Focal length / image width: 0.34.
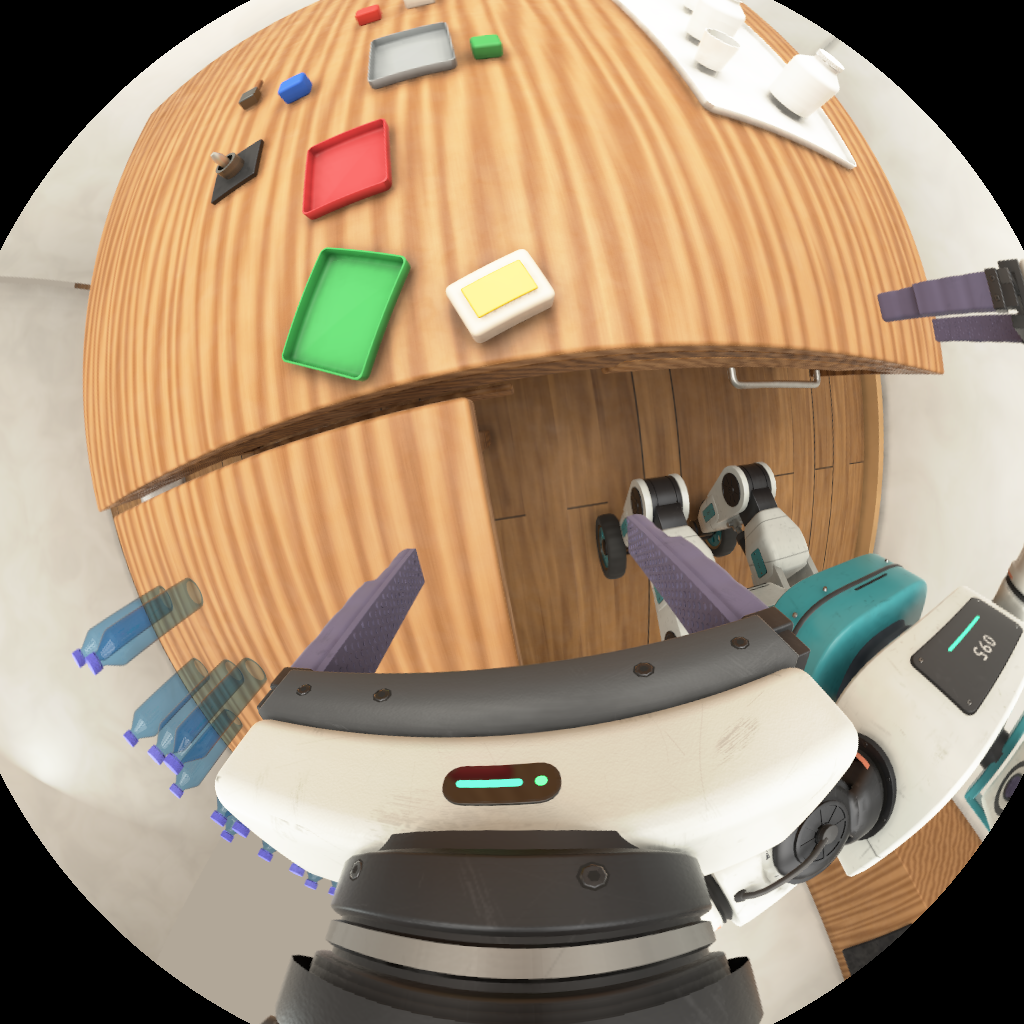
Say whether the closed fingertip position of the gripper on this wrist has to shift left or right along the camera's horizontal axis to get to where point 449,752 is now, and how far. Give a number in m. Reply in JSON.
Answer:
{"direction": "left", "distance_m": 0.018}

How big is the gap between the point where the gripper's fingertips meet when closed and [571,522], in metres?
0.975

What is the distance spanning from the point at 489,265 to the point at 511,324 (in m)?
0.071

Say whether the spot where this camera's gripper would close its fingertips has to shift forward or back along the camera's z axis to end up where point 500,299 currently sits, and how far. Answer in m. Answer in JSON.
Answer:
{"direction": "forward", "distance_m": 0.097}

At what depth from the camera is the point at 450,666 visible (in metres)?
0.476

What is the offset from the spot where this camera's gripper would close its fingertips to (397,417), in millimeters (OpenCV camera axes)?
(-142, -136, 179)

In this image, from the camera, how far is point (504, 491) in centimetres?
114.0

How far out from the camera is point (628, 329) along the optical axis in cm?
35.1

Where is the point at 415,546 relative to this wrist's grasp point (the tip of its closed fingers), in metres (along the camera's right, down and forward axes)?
(-0.129, 0.020, 0.220)

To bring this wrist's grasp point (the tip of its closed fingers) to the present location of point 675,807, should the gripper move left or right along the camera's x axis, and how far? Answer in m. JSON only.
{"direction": "right", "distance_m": 0.017}

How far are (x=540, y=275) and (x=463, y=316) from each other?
0.300ft

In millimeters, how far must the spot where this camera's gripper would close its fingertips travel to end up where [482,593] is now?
253

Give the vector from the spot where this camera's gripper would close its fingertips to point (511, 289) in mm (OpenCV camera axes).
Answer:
(-7, -248, 94)

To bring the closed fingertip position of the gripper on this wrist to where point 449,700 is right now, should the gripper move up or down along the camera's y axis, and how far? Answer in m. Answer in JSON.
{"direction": "down", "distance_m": 0.017}

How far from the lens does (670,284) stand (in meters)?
0.331

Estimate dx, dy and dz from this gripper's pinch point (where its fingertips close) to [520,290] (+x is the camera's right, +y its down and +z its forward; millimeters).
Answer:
(2, -247, 94)

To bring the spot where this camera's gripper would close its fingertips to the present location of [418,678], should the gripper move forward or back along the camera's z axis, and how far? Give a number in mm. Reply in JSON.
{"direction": "back", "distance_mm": 133}

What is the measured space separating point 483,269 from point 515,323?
7.1 centimetres

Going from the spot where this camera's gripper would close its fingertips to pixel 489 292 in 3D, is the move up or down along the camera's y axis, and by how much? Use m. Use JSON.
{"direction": "up", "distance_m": 0.246}

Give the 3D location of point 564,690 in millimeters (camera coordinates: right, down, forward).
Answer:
(11, 36, 64)
